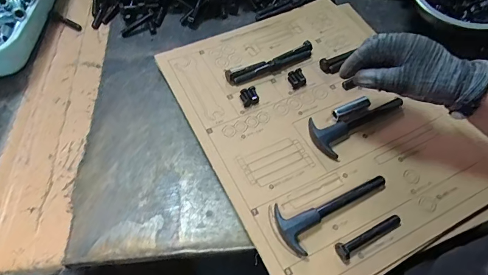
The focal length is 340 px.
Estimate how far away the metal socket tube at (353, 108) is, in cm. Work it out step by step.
Endpoints: (332, 115), (369, 100)
True size ≈ 5.0 cm
Size in pixels = √((369 - 332)² + (115 - 100)²) = 40 px
Depth = focal length × true size / size in pixels = 340 × 5.0 / 40 = 42.5 cm
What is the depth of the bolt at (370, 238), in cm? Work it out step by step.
Endpoints: (339, 257), (397, 215)
True size ≈ 7.1 cm
Size in pixels = √((397 - 339)² + (257 - 215)²) = 72 px
Depth = focal length × true size / size in pixels = 340 × 7.1 / 72 = 33.5 cm
